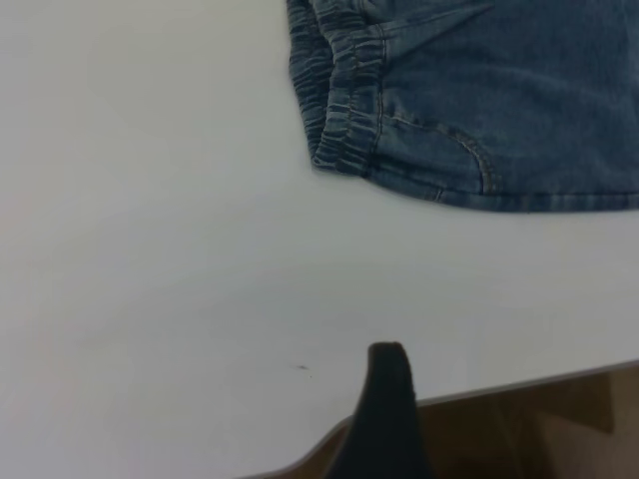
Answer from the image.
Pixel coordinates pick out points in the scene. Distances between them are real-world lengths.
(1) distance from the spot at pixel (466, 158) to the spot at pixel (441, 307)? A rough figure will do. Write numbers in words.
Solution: one hundred twenty millimetres
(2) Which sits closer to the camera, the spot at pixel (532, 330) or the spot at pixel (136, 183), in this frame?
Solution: the spot at pixel (532, 330)
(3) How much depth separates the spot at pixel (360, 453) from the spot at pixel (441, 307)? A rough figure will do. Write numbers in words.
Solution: three hundred twenty-nine millimetres
